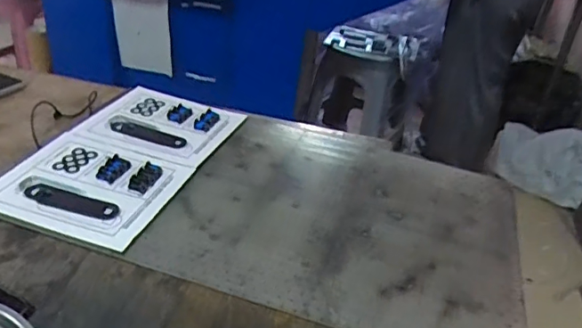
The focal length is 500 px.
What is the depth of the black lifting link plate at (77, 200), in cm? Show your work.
Edges: (25, 189), (117, 215)
Actual size ~ 12.3 cm
Apparent size = sqrt((117 - 25)**2 + (215 - 189)**2) = 96 px
Distance from the camera = focal length * actual size / apparent size = 500 * 12.3 / 96 = 64.1 cm
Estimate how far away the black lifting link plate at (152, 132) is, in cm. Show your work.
Edges: (109, 122), (185, 145)
Actual size ~ 12.6 cm
Apparent size = sqrt((185 - 109)**2 + (145 - 122)**2) = 79 px
Distance from the camera = focal length * actual size / apparent size = 500 * 12.6 / 79 = 79.7 cm
